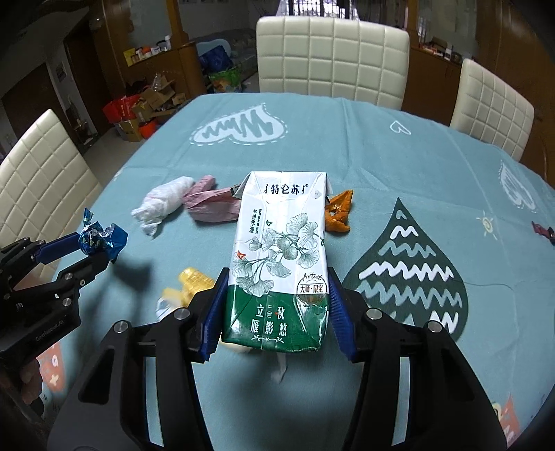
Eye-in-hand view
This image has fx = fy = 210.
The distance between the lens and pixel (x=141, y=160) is 0.32 m.
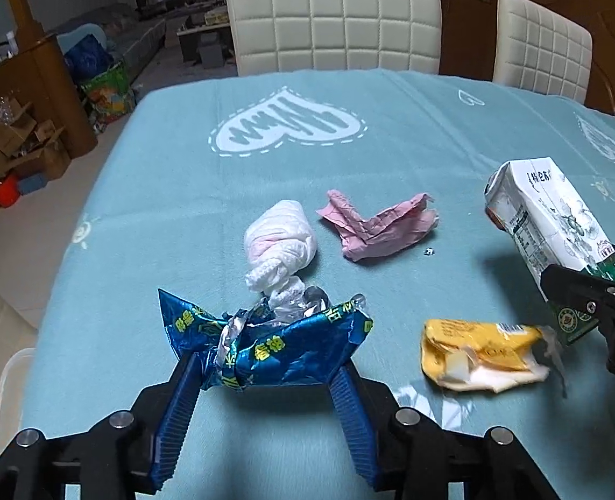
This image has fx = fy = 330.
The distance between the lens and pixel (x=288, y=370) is 0.11 m.
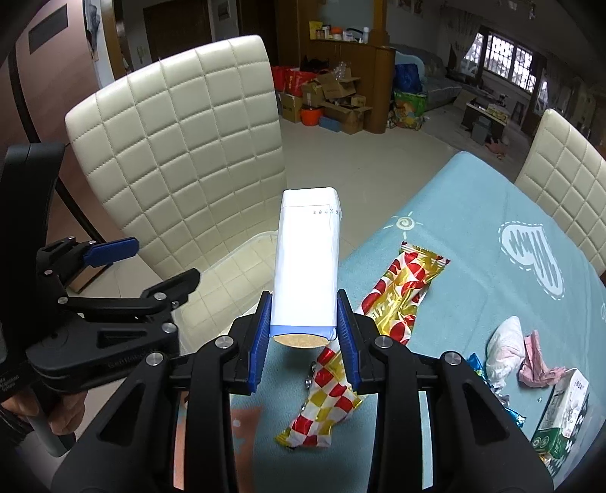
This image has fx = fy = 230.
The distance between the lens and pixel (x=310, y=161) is 1.67 m.
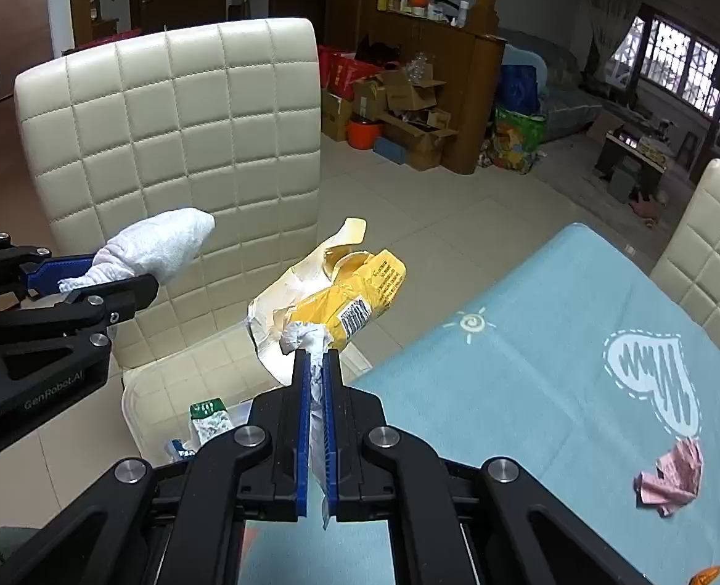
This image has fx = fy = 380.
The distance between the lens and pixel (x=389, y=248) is 1.61 m.
